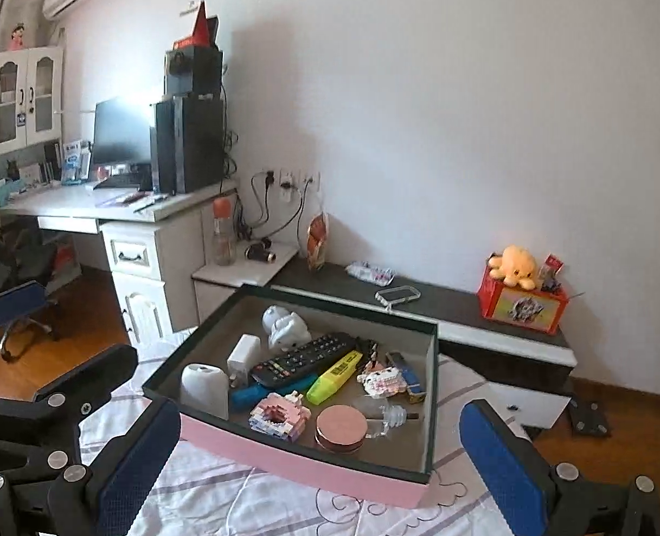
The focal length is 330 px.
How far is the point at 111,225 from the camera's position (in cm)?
99.5

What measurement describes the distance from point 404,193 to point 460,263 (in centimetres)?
35.8

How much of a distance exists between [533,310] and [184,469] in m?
1.200

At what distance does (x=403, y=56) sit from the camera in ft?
3.436

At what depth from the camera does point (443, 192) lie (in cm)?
120.7

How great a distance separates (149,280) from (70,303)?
1.177 metres

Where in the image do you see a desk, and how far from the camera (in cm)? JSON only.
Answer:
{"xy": [118, 213], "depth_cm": 97.4}

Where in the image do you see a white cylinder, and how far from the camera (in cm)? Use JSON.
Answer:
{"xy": [204, 388], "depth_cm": 29.3}

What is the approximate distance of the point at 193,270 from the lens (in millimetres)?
1195

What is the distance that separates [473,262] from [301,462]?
1.208 metres

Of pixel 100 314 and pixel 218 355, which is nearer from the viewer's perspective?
pixel 218 355

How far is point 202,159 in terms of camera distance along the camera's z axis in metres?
1.170

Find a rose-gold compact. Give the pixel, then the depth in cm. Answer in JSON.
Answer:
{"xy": [340, 426], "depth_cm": 26.0}

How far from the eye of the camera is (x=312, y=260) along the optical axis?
1349 mm

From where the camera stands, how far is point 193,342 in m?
0.355

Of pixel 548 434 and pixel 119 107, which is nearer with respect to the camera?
pixel 548 434

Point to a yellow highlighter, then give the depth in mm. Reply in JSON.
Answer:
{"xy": [334, 376], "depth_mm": 363}

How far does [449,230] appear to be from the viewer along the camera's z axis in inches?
49.32

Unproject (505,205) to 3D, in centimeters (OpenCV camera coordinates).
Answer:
(67.5, -25.6, 115.3)

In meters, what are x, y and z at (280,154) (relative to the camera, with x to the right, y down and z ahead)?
(-0.198, -0.471, 1.317)

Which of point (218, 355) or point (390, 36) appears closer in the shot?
point (218, 355)

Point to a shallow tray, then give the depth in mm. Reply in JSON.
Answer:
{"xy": [302, 465], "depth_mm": 242}

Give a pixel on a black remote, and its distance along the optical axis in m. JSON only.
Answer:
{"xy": [302, 359], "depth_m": 0.377}
